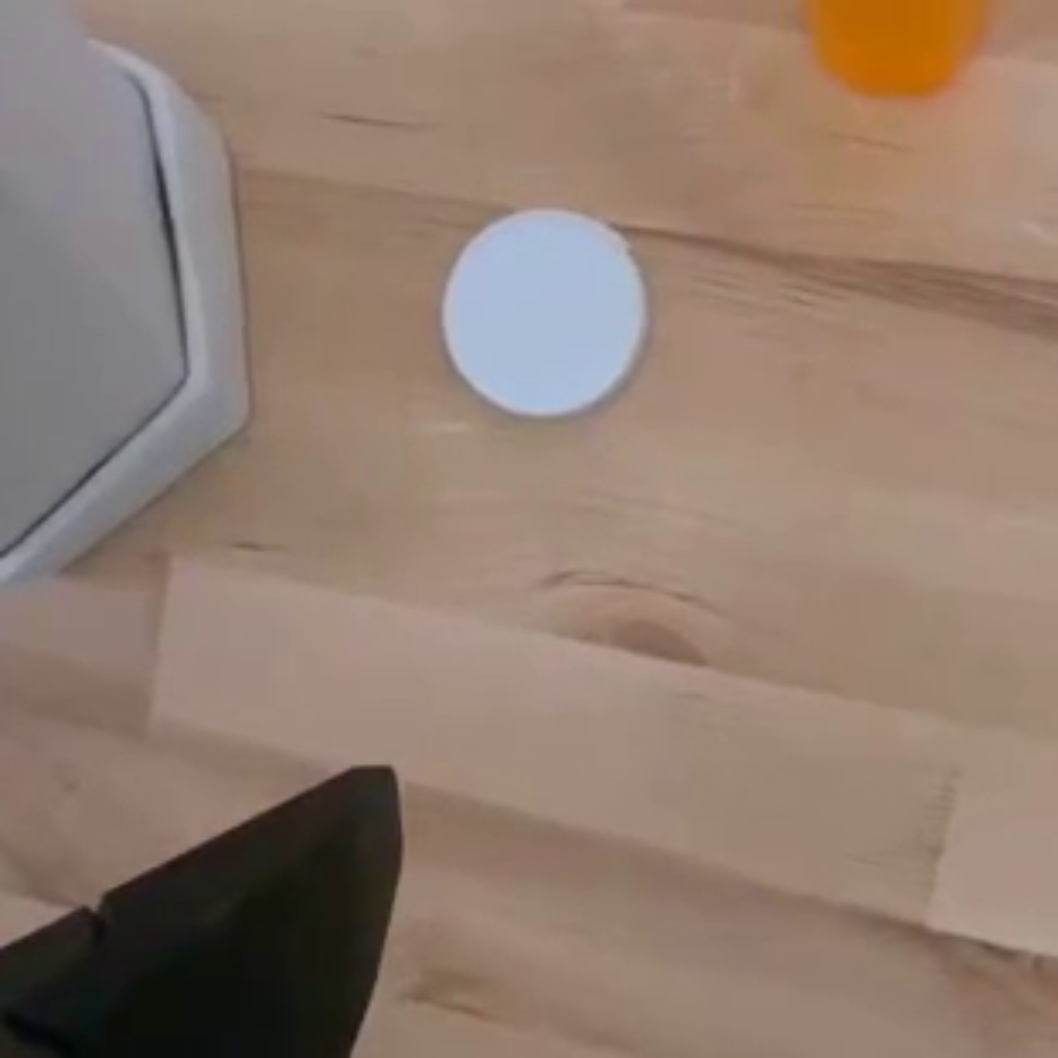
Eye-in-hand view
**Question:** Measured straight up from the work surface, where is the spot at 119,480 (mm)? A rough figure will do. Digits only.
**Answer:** 21

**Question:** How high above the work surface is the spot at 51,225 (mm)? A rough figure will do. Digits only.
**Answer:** 72

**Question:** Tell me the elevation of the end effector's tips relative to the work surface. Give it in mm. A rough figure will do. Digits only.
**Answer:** 137

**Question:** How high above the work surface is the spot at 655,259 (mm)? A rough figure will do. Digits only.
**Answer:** 0

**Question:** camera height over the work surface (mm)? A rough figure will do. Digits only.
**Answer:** 245

